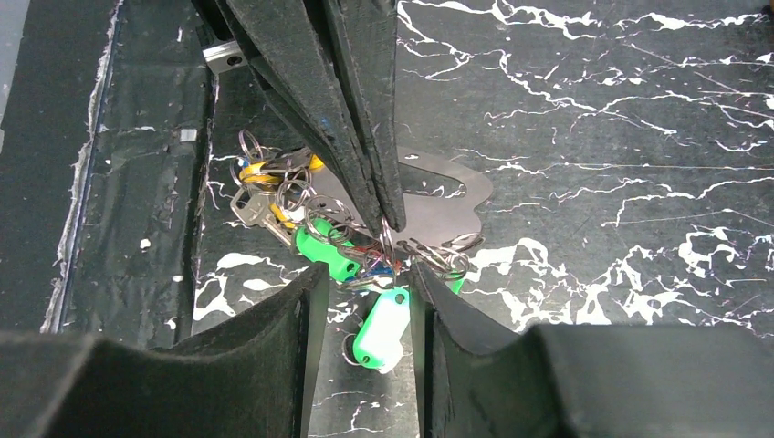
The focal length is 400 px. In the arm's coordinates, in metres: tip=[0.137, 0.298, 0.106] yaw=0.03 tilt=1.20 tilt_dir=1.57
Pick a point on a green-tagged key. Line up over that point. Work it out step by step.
Green-tagged key: pixel (377, 349)
Spot straight below the gripper: (360, 300)
Offset right in the image ≈ 0.009 m
Offset up in the image ≈ -0.027 m
Image right, in the arm's axes = (cos(yaw), sin(yaw)) = (cos(0.03), sin(0.03)) = (1.000, 0.030)
Image up, in the arm's axes = (-sin(yaw), cos(yaw)) = (-0.030, 1.000)
Move = offset right · image right + offset up · image up = 0.009 · (1.000, 0.030) + (-0.027) · (-0.030, 1.000) = (0.010, -0.027) m
Target = tip + move = (0.137, 0.298) + (0.010, -0.027) = (0.147, 0.271) m
Distance to move = √(0.010² + (-0.027)²) = 0.029 m
Lined up before the move (within 0.02 m)? 0.029 ≥ 0.02, so no
